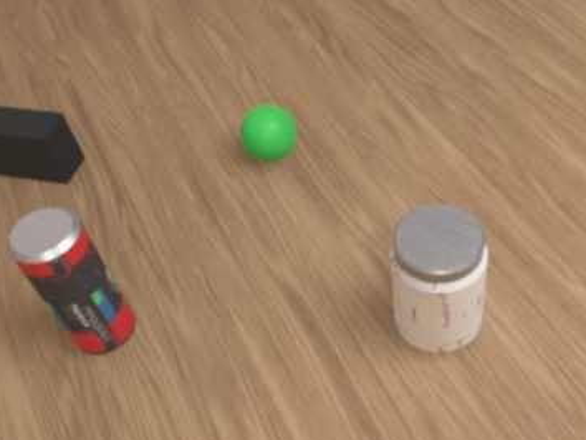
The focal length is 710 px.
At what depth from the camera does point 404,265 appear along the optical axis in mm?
503

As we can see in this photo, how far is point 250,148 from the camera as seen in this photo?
71.6 cm

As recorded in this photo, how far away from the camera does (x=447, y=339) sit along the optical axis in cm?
54.7

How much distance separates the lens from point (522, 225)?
64.0 cm

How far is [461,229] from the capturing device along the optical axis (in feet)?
1.675

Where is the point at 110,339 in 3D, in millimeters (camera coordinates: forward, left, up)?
(602, 150, -100)

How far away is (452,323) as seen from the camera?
53.0 centimetres

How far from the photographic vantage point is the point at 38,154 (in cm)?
74.1

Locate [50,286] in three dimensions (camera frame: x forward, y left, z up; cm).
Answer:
(54.1, 17.6, -5.0)

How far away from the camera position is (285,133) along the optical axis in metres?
0.711

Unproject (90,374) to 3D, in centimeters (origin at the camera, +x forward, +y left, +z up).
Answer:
(60.6, 16.7, -12.9)

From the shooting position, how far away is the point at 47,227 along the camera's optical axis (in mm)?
536
